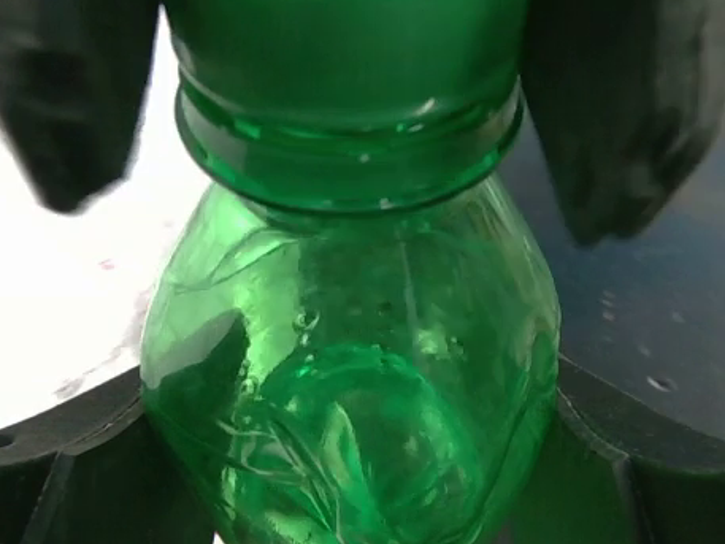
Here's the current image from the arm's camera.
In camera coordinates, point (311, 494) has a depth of 8.2 cm.
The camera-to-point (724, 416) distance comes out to 49.9 cm.
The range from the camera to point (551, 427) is 9.1 cm.
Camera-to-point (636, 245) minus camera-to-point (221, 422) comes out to 44.7 cm.
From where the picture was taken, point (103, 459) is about 7.9 cm away.
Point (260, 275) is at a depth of 7.8 cm.
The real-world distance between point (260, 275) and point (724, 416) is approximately 53.6 cm.
